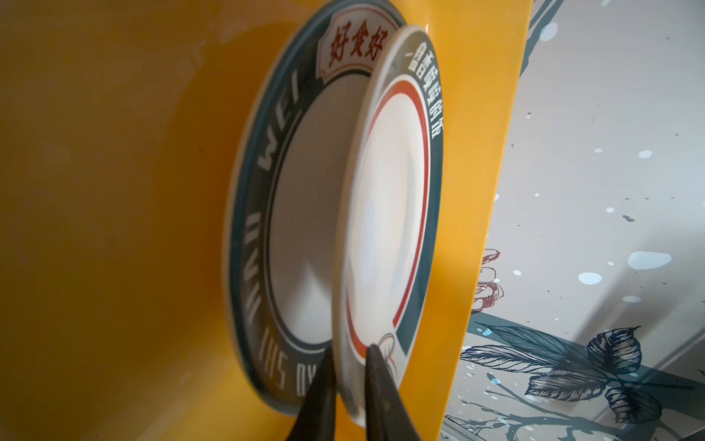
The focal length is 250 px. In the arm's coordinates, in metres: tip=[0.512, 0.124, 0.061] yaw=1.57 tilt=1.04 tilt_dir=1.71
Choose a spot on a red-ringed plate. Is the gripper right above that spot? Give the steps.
Red-ringed plate: pixel (384, 213)
Spot straight below the gripper: (314, 340)
Error right in the image ≈ 0.062 m
Error up in the image ≈ 0.033 m
Image right, in the arm's axes = (cos(yaw), sin(yaw)) = (cos(1.57), sin(1.57)) = (0.001, 1.000)
Image up, in the arm's axes = (-sin(yaw), cos(yaw)) = (-1.000, 0.001)
Move = error right × image right + error up × image up = 0.062 × (0.001, 1.000) + 0.033 × (-1.000, 0.001) = (-0.033, 0.062) m
New position = tip + move = (0.512, 0.124) + (-0.033, 0.062) = (0.479, 0.186) m
Distance to move = √((-0.033)² + 0.062²) = 0.070 m
Lined up (within 0.02 m)? 0.070 ≥ 0.02, so no
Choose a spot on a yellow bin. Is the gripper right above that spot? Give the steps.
Yellow bin: pixel (114, 190)
Spot straight below the gripper: (314, 340)
Error right in the image ≈ -0.041 m
Error up in the image ≈ 0.065 m
Image right, in the arm's axes = (cos(yaw), sin(yaw)) = (cos(1.57), sin(1.57)) = (0.001, 1.000)
Image up, in the arm's axes = (-sin(yaw), cos(yaw)) = (-1.000, 0.001)
Move = error right × image right + error up × image up = -0.041 × (0.001, 1.000) + 0.065 × (-1.000, 0.001) = (-0.065, -0.041) m
New position = tip + move = (0.512, 0.124) + (-0.065, -0.041) = (0.447, 0.083) m
Distance to move = √((-0.065)² + (-0.041)²) = 0.077 m
Lined up (within 0.02 m)? 0.077 ≥ 0.02, so no
